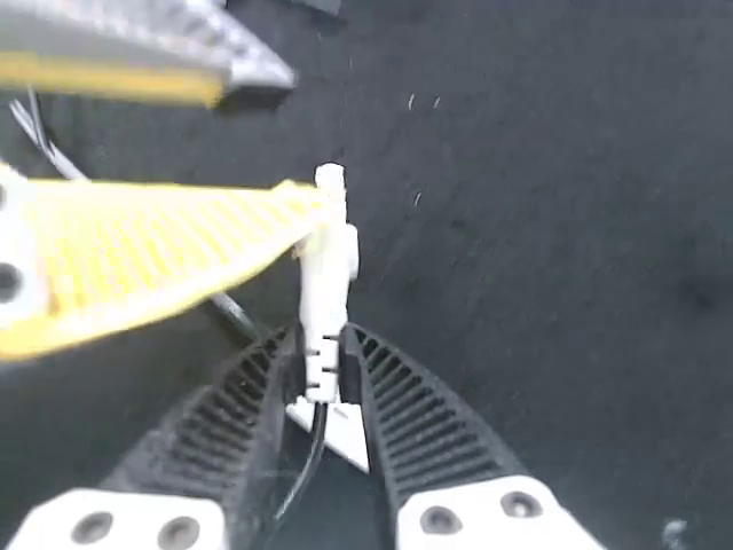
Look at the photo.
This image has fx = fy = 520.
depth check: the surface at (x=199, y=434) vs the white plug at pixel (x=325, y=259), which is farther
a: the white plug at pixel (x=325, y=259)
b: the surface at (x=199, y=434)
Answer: a
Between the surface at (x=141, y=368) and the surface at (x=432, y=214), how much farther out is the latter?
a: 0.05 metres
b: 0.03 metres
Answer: b
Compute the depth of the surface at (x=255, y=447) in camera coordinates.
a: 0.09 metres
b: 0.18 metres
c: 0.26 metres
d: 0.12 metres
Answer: a
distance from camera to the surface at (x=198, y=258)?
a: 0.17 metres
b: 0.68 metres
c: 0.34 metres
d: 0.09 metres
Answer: d
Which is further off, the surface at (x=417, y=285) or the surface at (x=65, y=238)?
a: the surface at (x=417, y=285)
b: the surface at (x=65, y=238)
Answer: a
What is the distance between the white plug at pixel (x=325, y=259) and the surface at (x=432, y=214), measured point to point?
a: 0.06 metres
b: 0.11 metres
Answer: b
